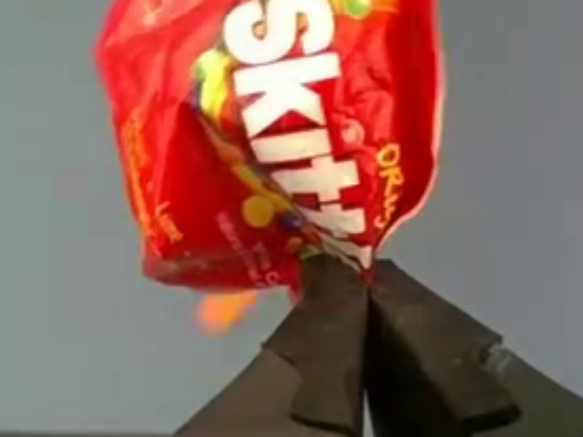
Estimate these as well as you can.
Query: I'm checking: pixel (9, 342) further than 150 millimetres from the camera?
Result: yes
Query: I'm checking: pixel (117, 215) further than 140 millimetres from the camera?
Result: yes
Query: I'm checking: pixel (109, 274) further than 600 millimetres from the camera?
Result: no
